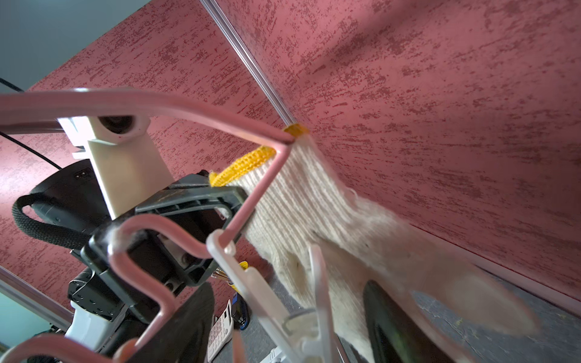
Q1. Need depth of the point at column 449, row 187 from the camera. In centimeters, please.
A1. Its depth is about 36.9 centimeters.

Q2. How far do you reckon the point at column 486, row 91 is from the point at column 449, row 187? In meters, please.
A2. Estimated: 0.194 meters.

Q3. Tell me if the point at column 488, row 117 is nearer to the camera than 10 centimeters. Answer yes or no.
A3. no

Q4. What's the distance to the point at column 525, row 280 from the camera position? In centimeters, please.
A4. Somewhere near 35.4 centimeters.

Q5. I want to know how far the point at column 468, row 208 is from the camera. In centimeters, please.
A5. Estimated at 36.8 centimeters.

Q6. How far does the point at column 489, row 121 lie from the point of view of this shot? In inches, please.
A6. 9.5 inches, roughly.

